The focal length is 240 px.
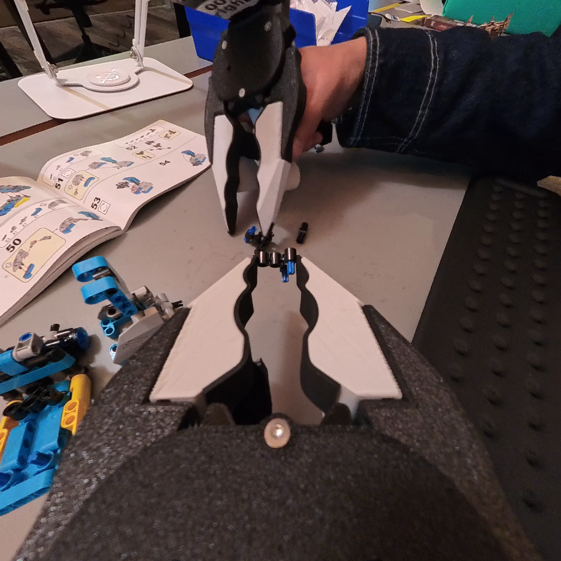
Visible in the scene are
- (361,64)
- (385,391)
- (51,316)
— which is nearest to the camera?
(385,391)

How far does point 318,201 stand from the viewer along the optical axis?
10.88 inches

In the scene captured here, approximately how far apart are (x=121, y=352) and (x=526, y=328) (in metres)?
0.296

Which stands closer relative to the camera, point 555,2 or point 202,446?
point 202,446

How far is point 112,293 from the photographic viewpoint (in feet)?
0.405

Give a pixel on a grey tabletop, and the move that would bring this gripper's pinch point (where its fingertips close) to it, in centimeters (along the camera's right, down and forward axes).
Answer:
(364,212), offset (9.7, -6.4, 11.9)

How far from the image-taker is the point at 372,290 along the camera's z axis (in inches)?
8.49

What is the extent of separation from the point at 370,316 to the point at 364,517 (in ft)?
0.195

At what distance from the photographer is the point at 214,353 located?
74 millimetres

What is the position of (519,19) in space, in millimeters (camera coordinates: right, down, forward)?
(832, -911, 821)

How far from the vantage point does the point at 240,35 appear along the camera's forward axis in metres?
0.182

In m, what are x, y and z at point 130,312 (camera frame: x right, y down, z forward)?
(-0.091, 0.019, 0.142)

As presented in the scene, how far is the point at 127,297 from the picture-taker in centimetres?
13.3

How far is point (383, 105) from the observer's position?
0.769 feet

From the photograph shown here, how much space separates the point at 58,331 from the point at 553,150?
488 mm

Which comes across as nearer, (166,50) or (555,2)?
(166,50)

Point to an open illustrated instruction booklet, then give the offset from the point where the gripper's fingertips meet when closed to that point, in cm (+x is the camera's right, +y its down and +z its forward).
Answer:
(91, 194), offset (-19.1, -7.3, 8.5)

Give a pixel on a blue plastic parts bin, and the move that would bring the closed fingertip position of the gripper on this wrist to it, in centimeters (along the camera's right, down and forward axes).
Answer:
[206,27], offset (-13.7, -45.5, 28.4)

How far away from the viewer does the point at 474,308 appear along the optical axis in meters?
0.190

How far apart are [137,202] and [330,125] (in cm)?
22.3
